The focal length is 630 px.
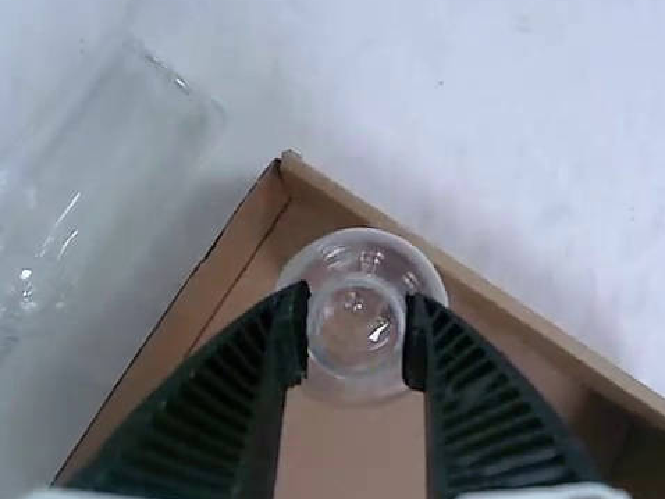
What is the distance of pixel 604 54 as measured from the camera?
227 mm

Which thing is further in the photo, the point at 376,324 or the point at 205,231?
the point at 205,231

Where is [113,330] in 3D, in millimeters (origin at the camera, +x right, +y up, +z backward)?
(-77, -28, -227)

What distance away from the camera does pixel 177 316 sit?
0.635 ft

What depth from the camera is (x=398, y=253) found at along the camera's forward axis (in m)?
0.155

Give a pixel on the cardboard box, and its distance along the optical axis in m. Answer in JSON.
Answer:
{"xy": [554, 344], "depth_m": 0.178}

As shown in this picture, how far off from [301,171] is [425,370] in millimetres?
81

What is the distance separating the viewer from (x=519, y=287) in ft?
0.727

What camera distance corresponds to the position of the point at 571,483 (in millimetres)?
83

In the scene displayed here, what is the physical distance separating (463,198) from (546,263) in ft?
0.125

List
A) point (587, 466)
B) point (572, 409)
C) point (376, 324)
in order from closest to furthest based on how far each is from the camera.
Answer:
point (587, 466) < point (376, 324) < point (572, 409)

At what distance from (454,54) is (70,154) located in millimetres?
144

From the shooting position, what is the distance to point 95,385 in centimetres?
22.6

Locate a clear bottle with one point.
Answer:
(356, 313)

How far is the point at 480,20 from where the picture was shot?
230 mm

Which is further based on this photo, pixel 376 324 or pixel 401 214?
pixel 401 214

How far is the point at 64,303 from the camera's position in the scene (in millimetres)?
229

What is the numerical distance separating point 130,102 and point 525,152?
0.145 m

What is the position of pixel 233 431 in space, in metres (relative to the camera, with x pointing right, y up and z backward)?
(-0.015, -0.028, -0.097)
